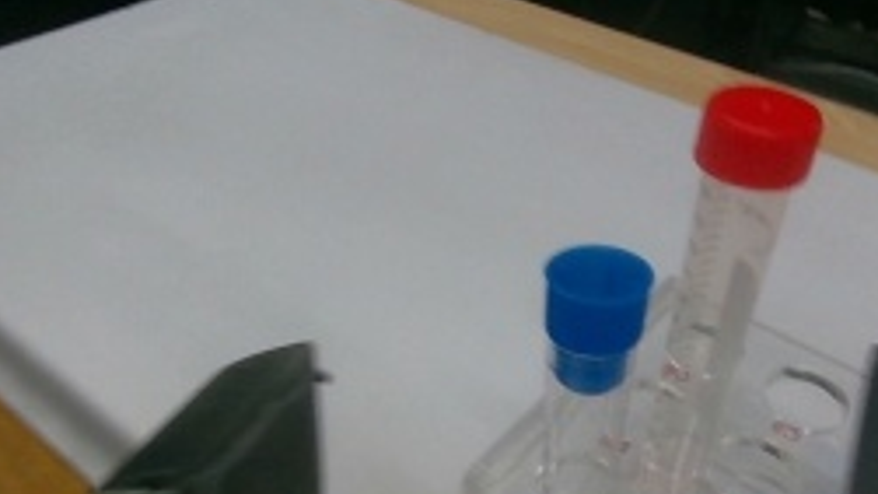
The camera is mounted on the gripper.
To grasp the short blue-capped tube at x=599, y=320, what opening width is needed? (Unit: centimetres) 1.4 centimetres
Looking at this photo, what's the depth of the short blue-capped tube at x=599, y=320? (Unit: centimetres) 11.1 centimetres
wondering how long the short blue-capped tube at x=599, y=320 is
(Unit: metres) 0.023 metres
